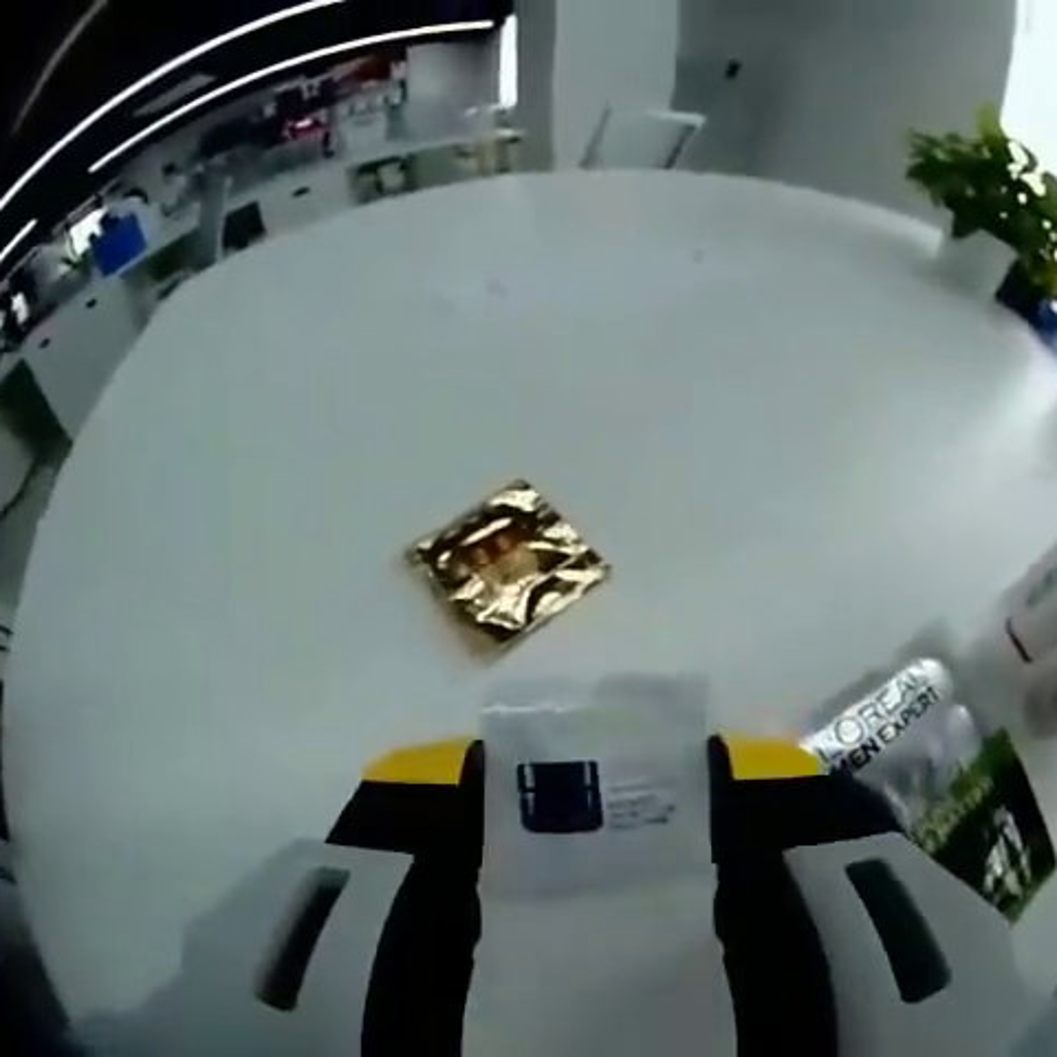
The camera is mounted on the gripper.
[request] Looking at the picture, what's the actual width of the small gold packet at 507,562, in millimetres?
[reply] 60 mm
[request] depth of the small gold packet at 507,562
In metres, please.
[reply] 0.188 m
